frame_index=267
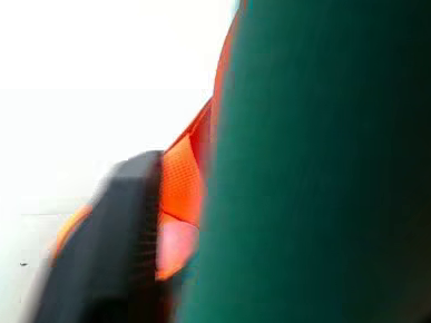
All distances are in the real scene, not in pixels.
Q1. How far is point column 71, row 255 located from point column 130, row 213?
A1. The straight-line distance between point column 71, row 255 and point column 130, row 213 is 11 millimetres.

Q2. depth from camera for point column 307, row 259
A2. The depth at point column 307, row 259 is 53 millimetres.

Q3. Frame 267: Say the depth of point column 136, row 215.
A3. The estimated depth of point column 136, row 215 from the camera is 68 millimetres.

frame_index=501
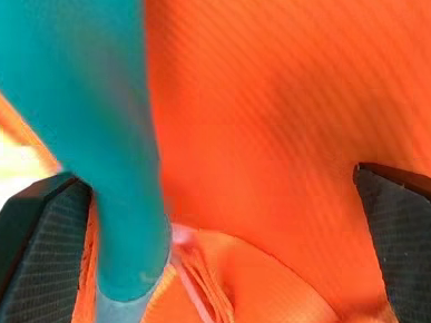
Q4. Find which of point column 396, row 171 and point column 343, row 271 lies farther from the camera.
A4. When point column 396, row 171 and point column 343, row 271 are compared by camera distance, the farther is point column 343, row 271.

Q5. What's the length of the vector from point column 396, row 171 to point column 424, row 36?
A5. The distance from point column 396, row 171 to point column 424, row 36 is 26 millimetres.

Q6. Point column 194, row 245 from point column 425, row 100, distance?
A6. The distance of point column 194, row 245 from point column 425, row 100 is about 88 millimetres.

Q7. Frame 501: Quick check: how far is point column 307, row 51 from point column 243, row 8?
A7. A straight line from point column 307, row 51 to point column 243, row 8 would be 15 millimetres long.

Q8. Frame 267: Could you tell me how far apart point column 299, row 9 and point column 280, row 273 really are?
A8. The direct distance between point column 299, row 9 and point column 280, row 273 works out to 34 millimetres.

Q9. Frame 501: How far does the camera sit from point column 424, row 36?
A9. The distance between the lens and point column 424, row 36 is 74 millimetres.

